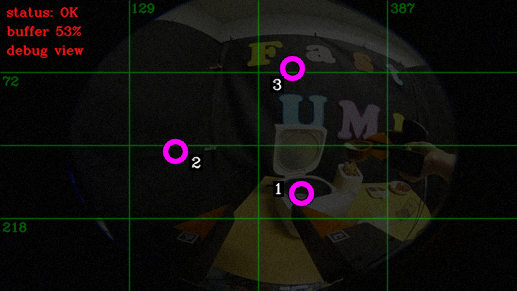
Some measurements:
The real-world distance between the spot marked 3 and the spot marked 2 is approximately 101.0 centimetres.
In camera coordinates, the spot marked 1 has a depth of 56.6 centimetres.
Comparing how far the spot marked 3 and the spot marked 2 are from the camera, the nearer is the spot marked 2.
